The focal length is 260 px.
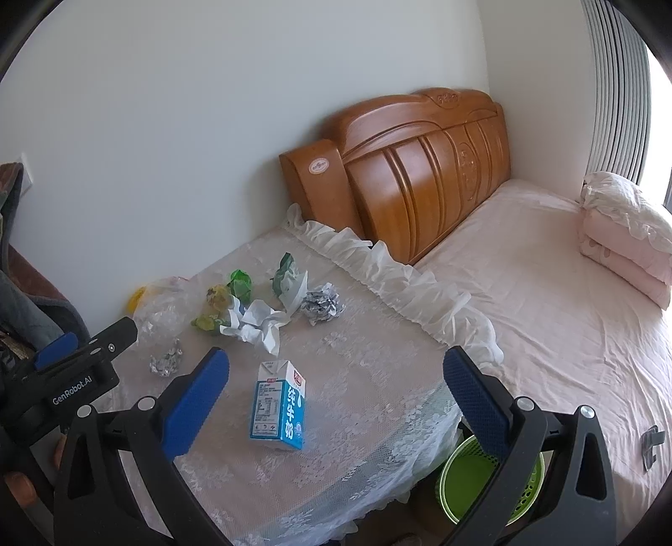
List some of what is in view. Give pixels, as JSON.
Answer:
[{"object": "white lace ruffled cloth", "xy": [357, 357]}]

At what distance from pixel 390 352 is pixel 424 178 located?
0.654 meters

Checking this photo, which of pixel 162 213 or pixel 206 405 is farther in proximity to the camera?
pixel 162 213

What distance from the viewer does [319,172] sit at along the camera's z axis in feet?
1.986

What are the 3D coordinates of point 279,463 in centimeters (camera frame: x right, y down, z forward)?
(-7.0, 23.7, 26.1)

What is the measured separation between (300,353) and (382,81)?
867 mm

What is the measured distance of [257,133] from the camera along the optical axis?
0.565m

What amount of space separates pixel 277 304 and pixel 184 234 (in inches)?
12.79

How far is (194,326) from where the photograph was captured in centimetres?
46.0

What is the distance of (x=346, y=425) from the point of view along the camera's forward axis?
290 mm

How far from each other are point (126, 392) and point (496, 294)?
1052mm

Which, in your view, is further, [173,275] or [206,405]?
[173,275]

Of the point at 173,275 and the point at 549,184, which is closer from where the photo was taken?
the point at 173,275

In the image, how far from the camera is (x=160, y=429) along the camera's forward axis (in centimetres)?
5.7

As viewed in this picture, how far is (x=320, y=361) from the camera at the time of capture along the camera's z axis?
368 mm

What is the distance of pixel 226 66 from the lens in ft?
1.410

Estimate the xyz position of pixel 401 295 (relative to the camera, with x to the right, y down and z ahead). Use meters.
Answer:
(0.111, 0.031, 0.421)

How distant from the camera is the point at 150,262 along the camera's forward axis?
530 mm
